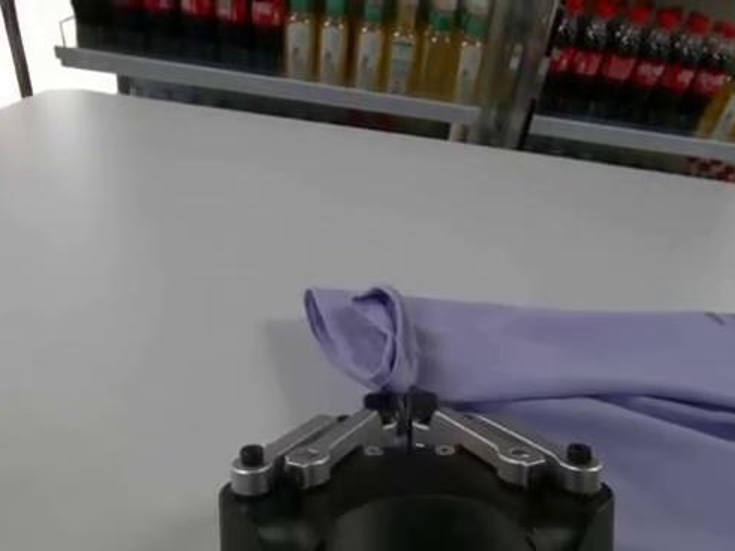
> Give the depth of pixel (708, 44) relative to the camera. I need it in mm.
It's roughly 1050 mm from the lens.
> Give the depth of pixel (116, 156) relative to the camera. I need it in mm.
It's roughly 427 mm from the lens.
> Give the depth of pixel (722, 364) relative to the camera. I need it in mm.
It's roughly 297 mm from the lens.
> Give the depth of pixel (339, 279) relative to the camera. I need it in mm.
It's roughly 321 mm from the lens.
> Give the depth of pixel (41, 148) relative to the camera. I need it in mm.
It's roughly 416 mm from the lens.
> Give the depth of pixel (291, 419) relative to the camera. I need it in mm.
It's roughly 220 mm from the lens.
